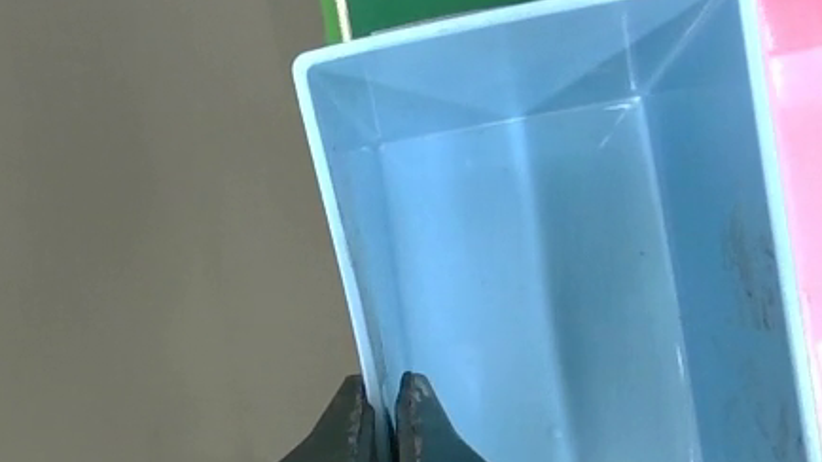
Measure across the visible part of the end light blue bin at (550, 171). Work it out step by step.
True size ~ 7.2 cm
Opposite edges: (350, 316), (786, 250)
Apparent size = sqrt((786 - 350)**2 + (316 - 250)**2) = 441 px
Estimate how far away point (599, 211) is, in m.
0.173
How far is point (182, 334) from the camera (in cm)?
33.2
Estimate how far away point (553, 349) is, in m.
0.177
